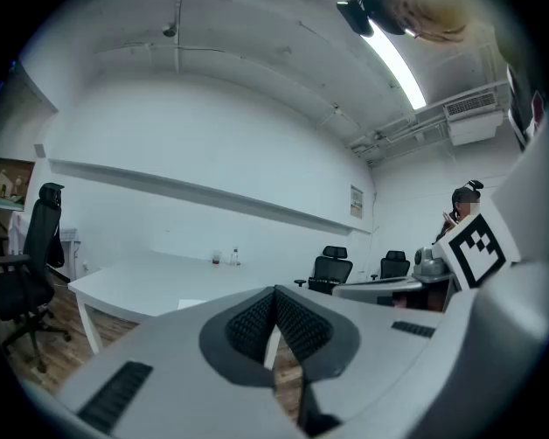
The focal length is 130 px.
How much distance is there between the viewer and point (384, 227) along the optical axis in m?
2.245

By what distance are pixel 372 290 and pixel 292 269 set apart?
1.706 m

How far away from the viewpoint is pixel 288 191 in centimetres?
157.6

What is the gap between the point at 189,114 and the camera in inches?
43.23

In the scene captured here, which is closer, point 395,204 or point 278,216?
point 278,216

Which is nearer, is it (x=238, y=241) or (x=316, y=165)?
(x=238, y=241)

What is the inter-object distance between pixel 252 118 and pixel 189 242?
5.389 ft

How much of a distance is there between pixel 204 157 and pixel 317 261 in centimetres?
194.5

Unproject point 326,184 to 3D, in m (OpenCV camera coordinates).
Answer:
(0.782, -0.522, 1.887)

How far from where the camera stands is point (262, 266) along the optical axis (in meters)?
1.515

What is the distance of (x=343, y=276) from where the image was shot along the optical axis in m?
1.551

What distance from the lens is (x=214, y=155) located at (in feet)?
4.025

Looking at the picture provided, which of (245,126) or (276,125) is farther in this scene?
(276,125)

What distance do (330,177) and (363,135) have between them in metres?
1.119

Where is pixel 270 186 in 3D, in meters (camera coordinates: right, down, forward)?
(-0.045, -0.374, 1.482)

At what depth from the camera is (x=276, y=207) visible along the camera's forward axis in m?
1.598

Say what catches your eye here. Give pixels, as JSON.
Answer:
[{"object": "notebook", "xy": [193, 303]}]

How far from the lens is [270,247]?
1.576m
